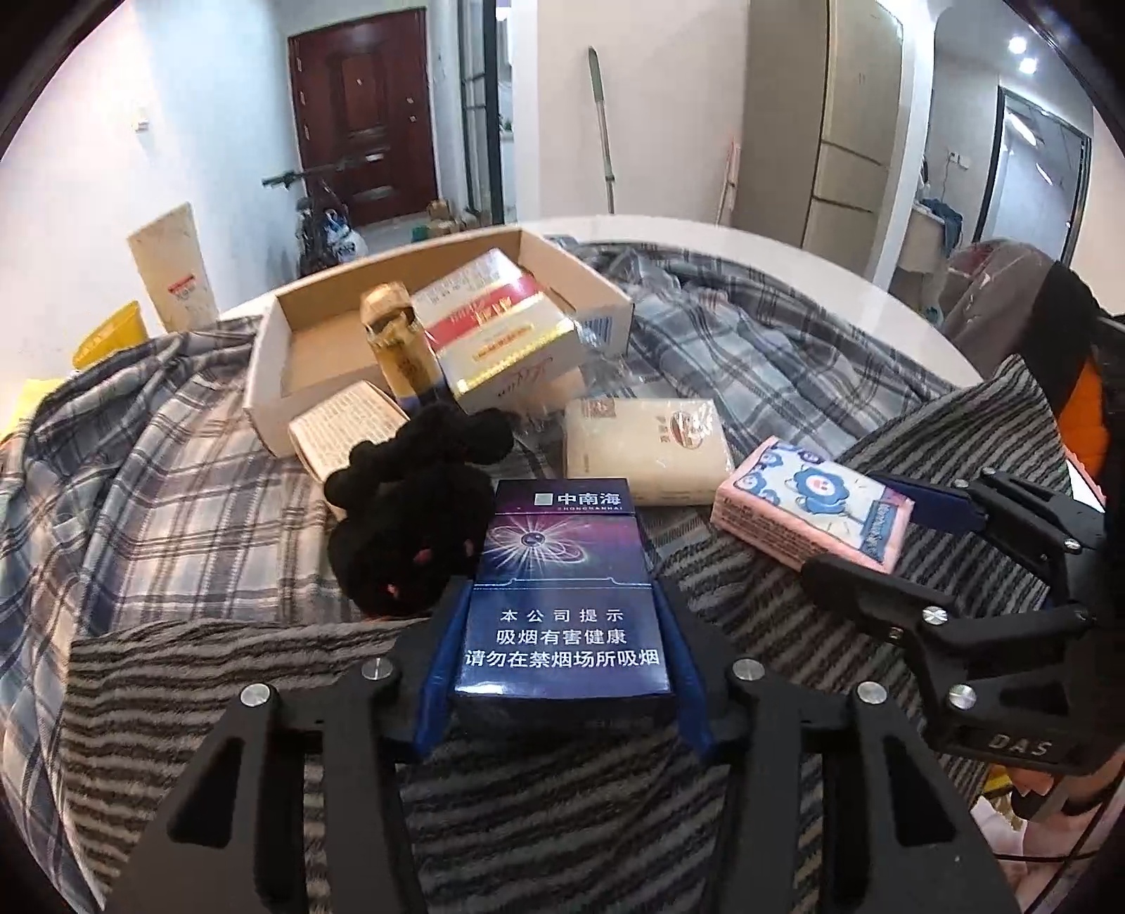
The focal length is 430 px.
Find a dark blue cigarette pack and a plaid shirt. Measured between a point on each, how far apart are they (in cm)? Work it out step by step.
Dark blue cigarette pack: at (564, 649), depth ≈ 9.5 cm
Plaid shirt: at (204, 505), depth ≈ 19.3 cm
Offset in the image plane ≈ 21.6 cm
Depth offset = 19.3 - 9.5 = 9.8 cm
Total distance = √(offset in the image plane² + depth offset²) = √(21.6² + 9.8²) = 23.7 cm
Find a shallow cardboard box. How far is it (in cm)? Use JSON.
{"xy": [310, 347], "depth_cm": 29.5}
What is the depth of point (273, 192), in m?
1.81
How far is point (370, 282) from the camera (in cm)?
32.6
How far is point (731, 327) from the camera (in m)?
0.30
